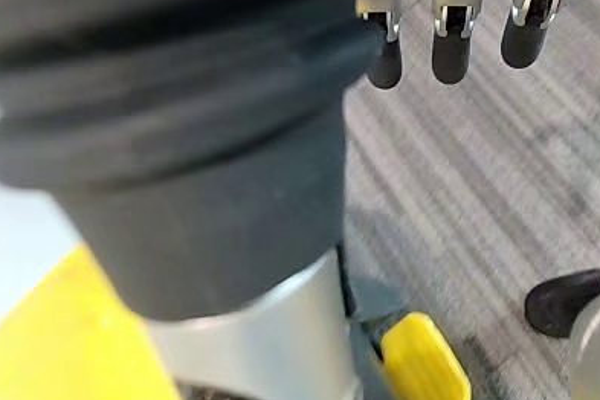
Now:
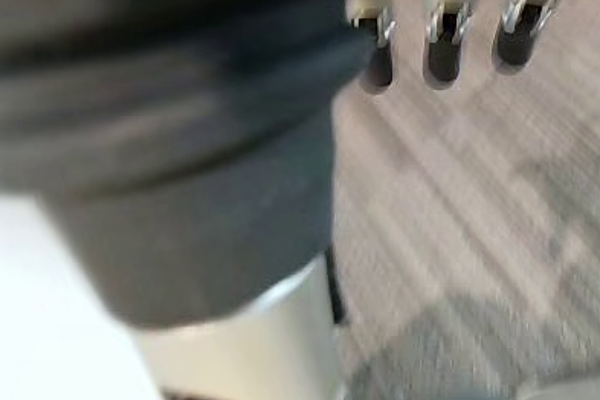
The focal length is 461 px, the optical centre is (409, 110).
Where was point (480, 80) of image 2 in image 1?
hidden
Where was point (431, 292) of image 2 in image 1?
hidden
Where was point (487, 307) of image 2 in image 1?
[369, 215]
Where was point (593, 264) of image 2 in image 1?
[449, 179]
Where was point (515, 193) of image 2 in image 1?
[396, 124]
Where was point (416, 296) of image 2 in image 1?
hidden
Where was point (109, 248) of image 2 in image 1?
on the gripper
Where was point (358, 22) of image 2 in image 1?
on the gripper
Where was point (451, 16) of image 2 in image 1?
on the gripper
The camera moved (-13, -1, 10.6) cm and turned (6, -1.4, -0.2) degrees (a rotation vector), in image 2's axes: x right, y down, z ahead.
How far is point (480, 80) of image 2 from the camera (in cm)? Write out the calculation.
Same point in image 1: hidden, so can't triangulate
Estimated depth ≈ 63.2 cm
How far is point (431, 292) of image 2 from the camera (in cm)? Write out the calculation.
Same point in image 1: hidden, so can't triangulate
Estimated depth ≈ 55.5 cm
